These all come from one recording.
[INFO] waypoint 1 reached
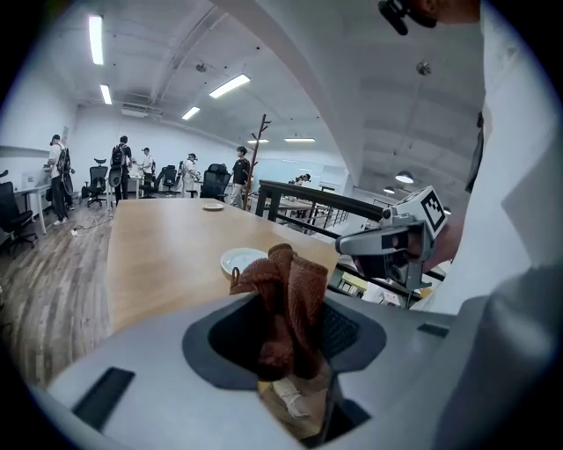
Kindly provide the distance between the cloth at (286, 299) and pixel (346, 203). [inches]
26.5 inches.
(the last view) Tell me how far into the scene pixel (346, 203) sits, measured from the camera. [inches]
25.5 inches.
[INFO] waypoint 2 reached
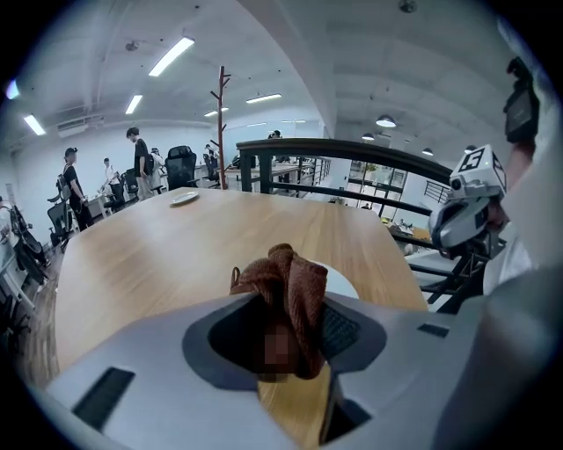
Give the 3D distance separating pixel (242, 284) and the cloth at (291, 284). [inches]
1.6 inches.
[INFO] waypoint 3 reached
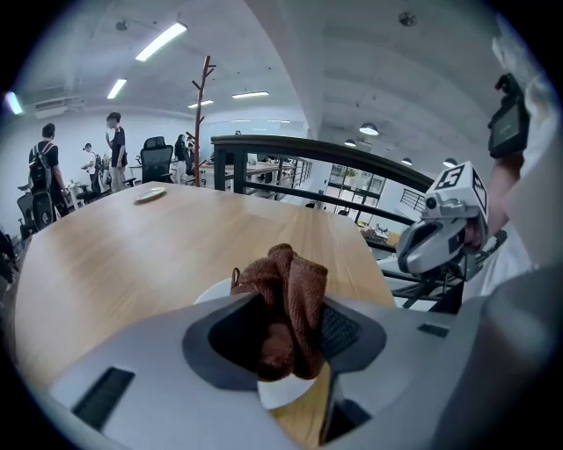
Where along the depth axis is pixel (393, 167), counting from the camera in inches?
15.5 inches.
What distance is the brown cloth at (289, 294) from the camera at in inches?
3.7 inches.
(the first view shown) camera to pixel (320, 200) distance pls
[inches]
28.9 inches.
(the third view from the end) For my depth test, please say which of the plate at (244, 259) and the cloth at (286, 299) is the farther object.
The plate.
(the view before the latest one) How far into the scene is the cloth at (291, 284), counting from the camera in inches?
3.8 inches.
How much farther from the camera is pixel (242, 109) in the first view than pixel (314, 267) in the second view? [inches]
133.9 inches.
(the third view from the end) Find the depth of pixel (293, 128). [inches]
163.2 inches.
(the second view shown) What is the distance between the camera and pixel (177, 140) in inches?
146.5 inches.
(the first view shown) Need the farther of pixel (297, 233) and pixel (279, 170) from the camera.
Pixel (279, 170).
